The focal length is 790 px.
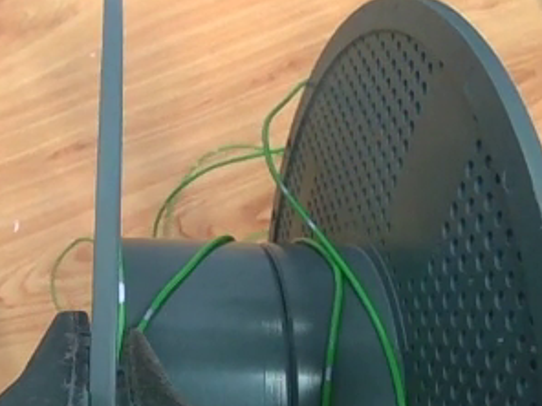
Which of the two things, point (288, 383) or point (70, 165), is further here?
point (70, 165)

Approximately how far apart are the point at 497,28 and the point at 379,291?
0.417 meters

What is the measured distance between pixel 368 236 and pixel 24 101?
34.6 centimetres

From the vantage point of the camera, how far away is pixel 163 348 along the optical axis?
15.9 cm

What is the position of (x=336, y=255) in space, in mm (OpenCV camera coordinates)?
(14, 12, 182)

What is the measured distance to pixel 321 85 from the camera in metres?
0.227

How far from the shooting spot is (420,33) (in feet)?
0.558

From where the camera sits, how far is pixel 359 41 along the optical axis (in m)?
0.203

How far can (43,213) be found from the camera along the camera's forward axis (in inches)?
17.63

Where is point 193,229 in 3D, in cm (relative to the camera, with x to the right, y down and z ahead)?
(-4.6, 1.5, 45.9)

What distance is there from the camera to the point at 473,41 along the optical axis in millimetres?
152

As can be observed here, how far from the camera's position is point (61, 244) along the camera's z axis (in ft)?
1.450

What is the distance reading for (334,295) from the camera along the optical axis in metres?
0.174

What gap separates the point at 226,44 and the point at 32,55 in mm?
124

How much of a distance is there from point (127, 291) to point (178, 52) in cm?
36.3

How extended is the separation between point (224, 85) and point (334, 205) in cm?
30.9

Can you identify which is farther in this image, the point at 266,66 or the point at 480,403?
the point at 266,66

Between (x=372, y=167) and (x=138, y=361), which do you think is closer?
(x=138, y=361)

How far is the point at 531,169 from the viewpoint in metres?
0.131

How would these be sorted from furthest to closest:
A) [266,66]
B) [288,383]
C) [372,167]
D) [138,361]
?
[266,66] > [372,167] > [288,383] > [138,361]

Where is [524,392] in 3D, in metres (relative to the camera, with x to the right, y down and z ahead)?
(0.037, 0.029, 0.127)

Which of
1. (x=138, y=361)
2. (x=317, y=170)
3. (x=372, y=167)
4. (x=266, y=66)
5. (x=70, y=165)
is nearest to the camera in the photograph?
(x=138, y=361)

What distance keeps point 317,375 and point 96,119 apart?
346mm
